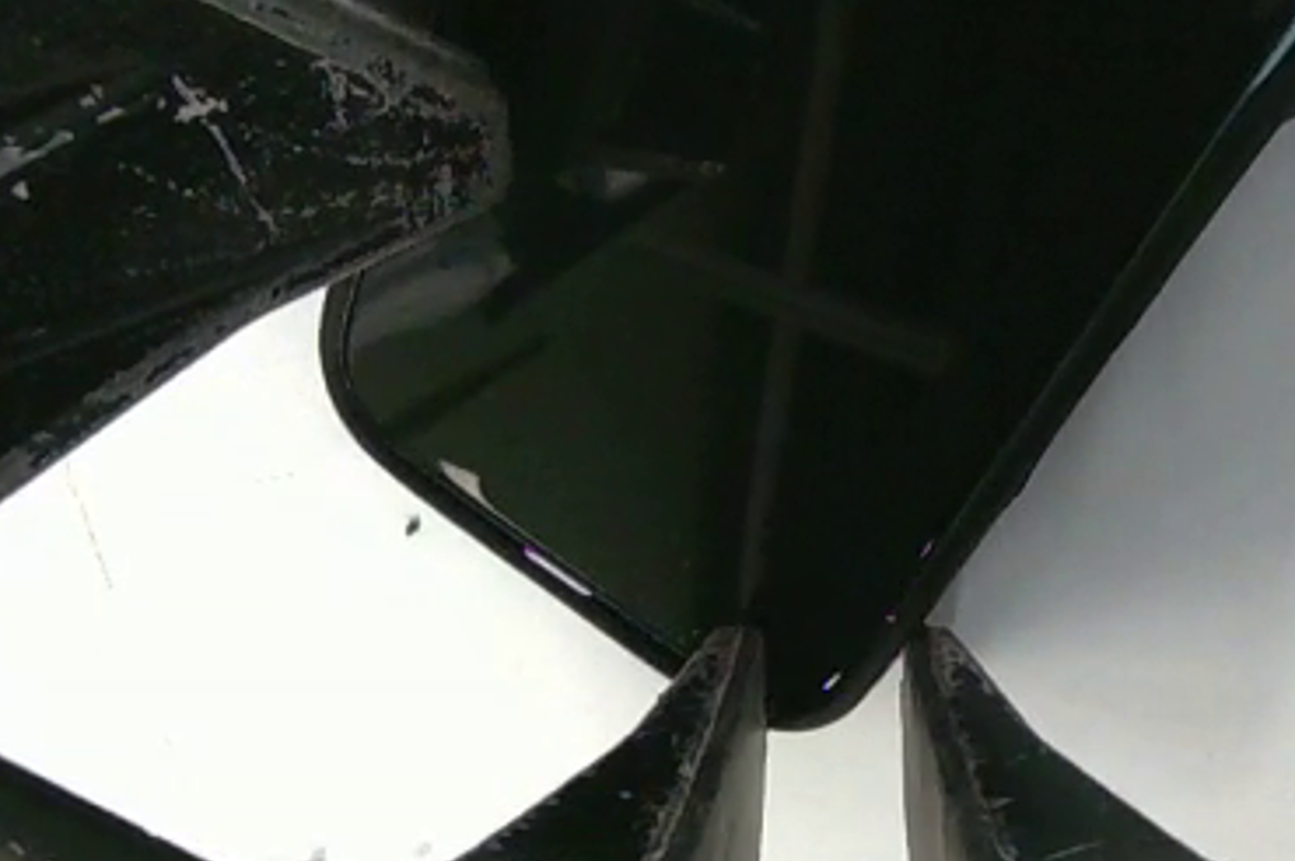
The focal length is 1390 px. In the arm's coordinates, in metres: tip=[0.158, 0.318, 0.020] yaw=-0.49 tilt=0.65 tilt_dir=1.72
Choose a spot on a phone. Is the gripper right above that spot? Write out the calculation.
Phone: at (897, 117)
Where the gripper would land: (838, 645)
Error right in the image ~ 0.007 m
Error up in the image ~ 0.056 m
Image right, in the arm's axes = (cos(yaw), sin(yaw)) = (cos(-0.49), sin(-0.49)) = (0.882, -0.471)
Image up, in the arm's axes = (-sin(yaw), cos(yaw)) = (0.471, 0.882)
Move = error right * image right + error up * image up = 0.007 * (0.882, -0.471) + 0.056 * (0.471, 0.882) = (0.033, 0.046) m
Target = tip + move = (0.158, 0.318) + (0.033, 0.046) = (0.191, 0.364) m
Distance to move = sqrt(0.033**2 + 0.046**2) = 0.057 m
Lined up (within 0.02 m)? 0.057 >= 0.02, so no
